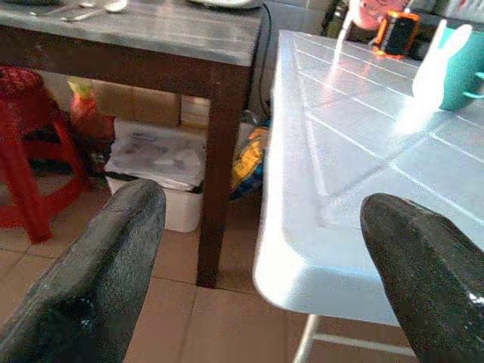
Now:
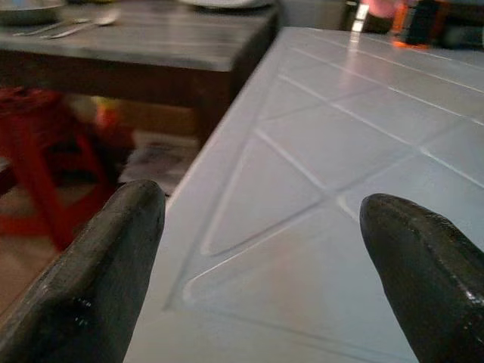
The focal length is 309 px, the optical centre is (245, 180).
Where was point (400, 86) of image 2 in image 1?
[396, 88]
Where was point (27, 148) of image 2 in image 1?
[7, 133]
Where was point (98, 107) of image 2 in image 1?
[75, 94]
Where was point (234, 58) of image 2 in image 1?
[252, 54]
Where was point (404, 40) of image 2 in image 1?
[385, 50]
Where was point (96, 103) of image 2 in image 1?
[73, 90]
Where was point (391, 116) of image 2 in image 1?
[400, 110]
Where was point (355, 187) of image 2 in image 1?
[398, 158]
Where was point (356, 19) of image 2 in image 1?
[342, 28]
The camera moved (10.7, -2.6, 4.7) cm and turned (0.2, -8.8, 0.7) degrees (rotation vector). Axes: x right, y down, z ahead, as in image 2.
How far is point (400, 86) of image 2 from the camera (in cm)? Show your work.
Match in image 1: (396, 88)
Lens distortion: small
Corrected for the turn = (396, 88) rotated by (-0.2, 8.8, -0.7) degrees = (459, 78)
Shift in x = 459 − 400 = 59 px
Pixels from centre = 459 − 245 = 214 px
Depth = (focal length × move right − pixels from centre × move ahead) / shift = (309 × 10.7 − 214 × 4.7) / 59 = (3306.3 − 1005.8) / 59 = 2300.5 / 59 = 39.0 cm
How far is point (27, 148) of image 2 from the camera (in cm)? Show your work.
Match in image 1: (7, 133)
Lens distortion: small
Corrected for the turn = (7, 133) rotated by (-0.2, 8.8, -0.7) degrees = (75, 141)
Shift in x = 75 − 27 = 48 px
Pixels from centre = 75 − 245 = -170 px
Depth = (focal length × move right − pixels from centre × move ahead) / shift = (309 × 10.7 − (-170) × 4.7) / 48 = (3306.3 − (-799)) / 48 = 4105.3 / 48 = 85.5 cm
